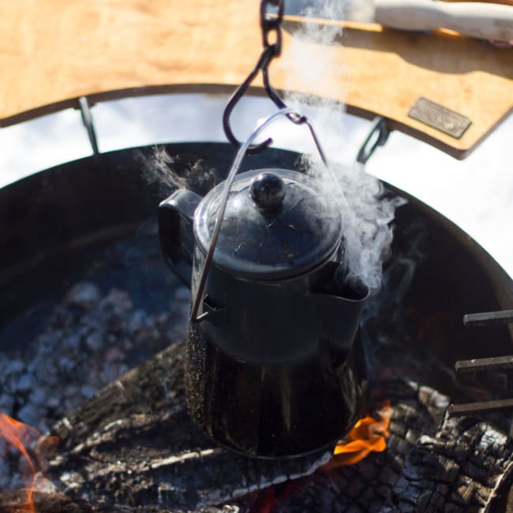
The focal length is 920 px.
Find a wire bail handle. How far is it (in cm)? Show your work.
Position in the image: (226, 192)
Opposite edges: (190, 319), (291, 109)
Apparent span = √((291 - 190)² + (319 - 109)²) = 233 px
Physical span ≈ 17.5 cm
Distance from the camera = focal length · physical span / apparent span = 920 · 17.5 / 233 = 69.1 cm
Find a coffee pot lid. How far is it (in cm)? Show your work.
Position in the image: (270, 226)
Opposite edges: (194, 227), (341, 224)
Apparent span = √((341 - 194)² + (227 - 224)²) = 147 px
Physical span ≈ 11.4 cm
Distance from the camera = focal length · physical span / apparent span = 920 · 11.4 / 147 = 71.3 cm
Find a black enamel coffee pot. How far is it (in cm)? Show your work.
Position in the image: (267, 310)
Opposite edges: (241, 147), (291, 454)
Apparent span = √((291 - 241)² + (454 - 147)²) = 311 px
Physical span ≈ 25.3 cm
Distance from the camera = focal length · physical span / apparent span = 920 · 25.3 / 311 = 74.8 cm
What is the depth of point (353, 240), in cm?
79.6
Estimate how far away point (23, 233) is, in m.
1.053
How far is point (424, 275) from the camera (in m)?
1.030
